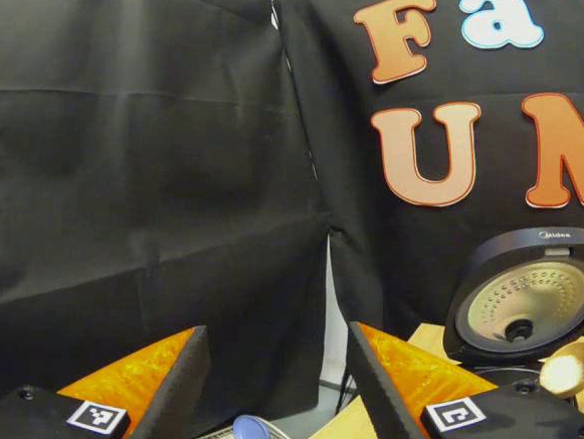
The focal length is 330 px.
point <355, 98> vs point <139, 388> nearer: Point <139, 388>.
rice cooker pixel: <527, 298>
